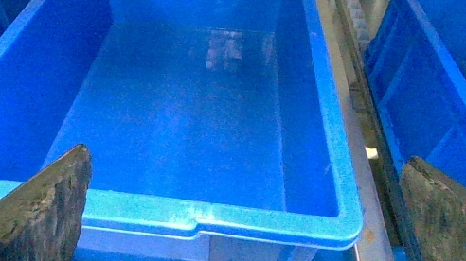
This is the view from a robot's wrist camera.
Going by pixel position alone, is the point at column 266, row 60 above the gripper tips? Yes.
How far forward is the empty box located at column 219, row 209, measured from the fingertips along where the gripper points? The empty box located at column 219, row 209: 3.9 in.
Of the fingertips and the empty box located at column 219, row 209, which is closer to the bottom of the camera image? The empty box located at column 219, row 209 is closer to the bottom edge than the fingertips.
